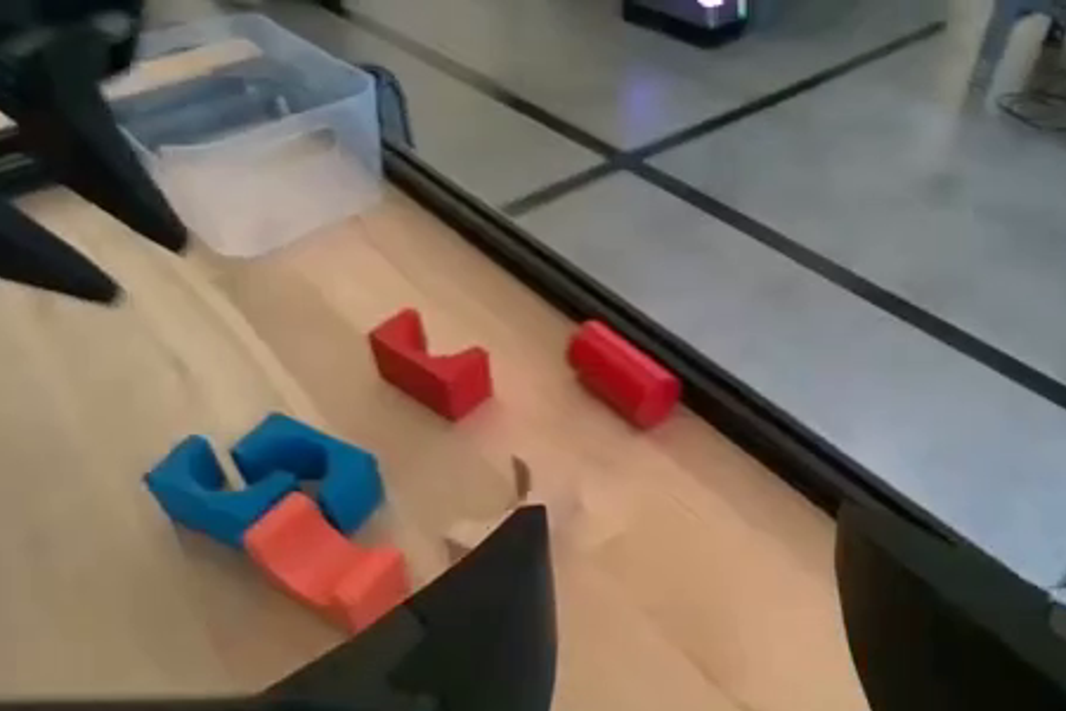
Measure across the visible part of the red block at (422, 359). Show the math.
Physical size ~ 6.9 cm
Edges: (371, 330), (489, 397)
Size in pixels = sqrt((489 - 371)**2 + (397 - 330)**2) = 136 px
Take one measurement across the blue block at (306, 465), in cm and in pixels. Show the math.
Physical size ~ 6.7 cm
Edges: (249, 433), (377, 505)
Size in pixels = sqrt((377 - 249)**2 + (505 - 433)**2) = 147 px
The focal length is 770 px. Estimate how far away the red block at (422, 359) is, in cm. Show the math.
Depth = focal length * physical size / size in pixels = 770 * 6.9 / 136 = 39.1 cm
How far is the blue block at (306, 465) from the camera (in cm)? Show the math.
Depth = focal length * physical size / size in pixels = 770 * 6.7 / 147 = 35.1 cm
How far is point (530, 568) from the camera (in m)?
0.088
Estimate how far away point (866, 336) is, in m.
1.803
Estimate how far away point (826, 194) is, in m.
2.245
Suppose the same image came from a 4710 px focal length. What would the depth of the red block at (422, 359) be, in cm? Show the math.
Depth = focal length * physical size / size in pixels = 4710 * 6.9 / 136 = 239.0 cm
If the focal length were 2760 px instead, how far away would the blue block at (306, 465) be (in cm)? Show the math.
Depth = focal length * physical size / size in pixels = 2760 * 6.7 / 147 = 125.8 cm
